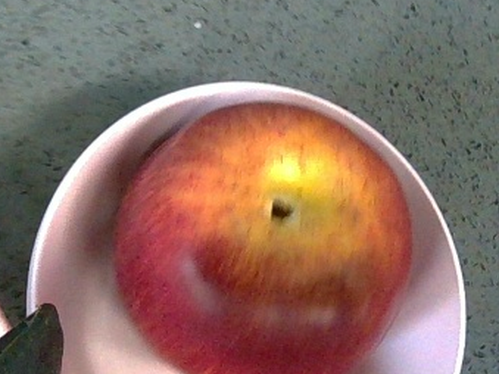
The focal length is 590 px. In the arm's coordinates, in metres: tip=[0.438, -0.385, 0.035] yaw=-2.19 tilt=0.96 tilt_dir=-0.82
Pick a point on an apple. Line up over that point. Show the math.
Apple: pixel (262, 234)
Going straight down, the gripper lands at: (226, 364)
Offset right in the picture ≈ 0.003 m
Offset up in the picture ≈ 0.027 m
Picture right, in the arm's axes = (cos(yaw), sin(yaw)) = (cos(-2.19), sin(-2.19)) = (-0.580, -0.814)
Picture up, in the arm's axes = (-sin(yaw), cos(yaw)) = (0.814, -0.580)
Move = offset right × picture right + offset up × picture up = 0.003 × (-0.580, -0.814) + 0.027 × (0.814, -0.580) = (0.020, -0.018) m
Goal = tip + move = (0.438, -0.385) + (0.020, -0.018) = (0.458, -0.403) m
Length of the move = √(0.020² + (-0.018)²) = 0.027 m
Lined up already (within 0.02 m)? 0.027 ≥ 0.02, so no
